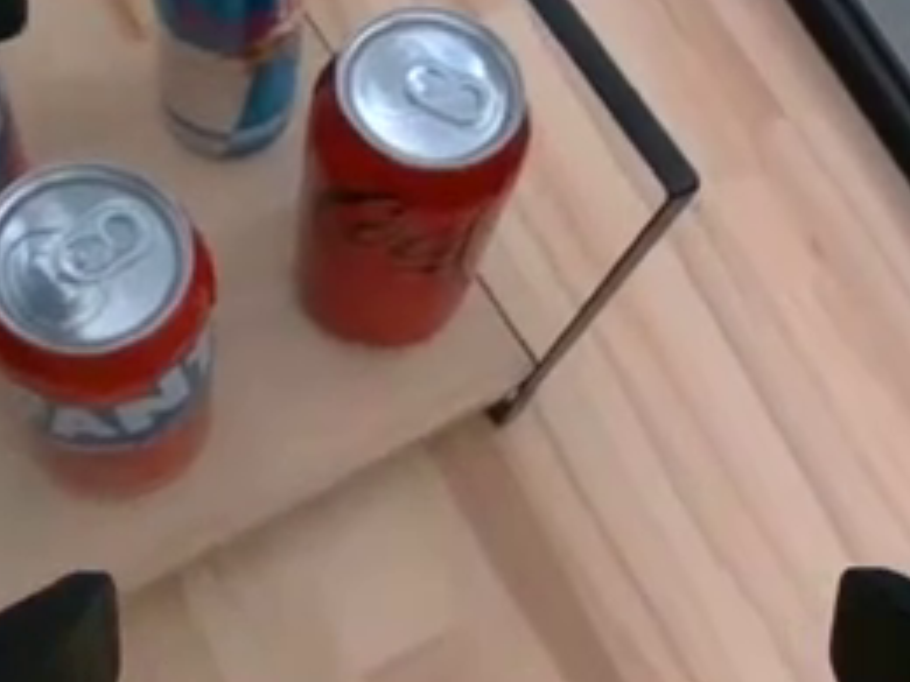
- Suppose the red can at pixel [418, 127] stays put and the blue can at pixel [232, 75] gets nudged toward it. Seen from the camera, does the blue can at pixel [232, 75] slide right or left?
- right
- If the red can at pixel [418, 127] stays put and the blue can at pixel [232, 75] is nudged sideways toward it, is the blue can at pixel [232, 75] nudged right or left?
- right
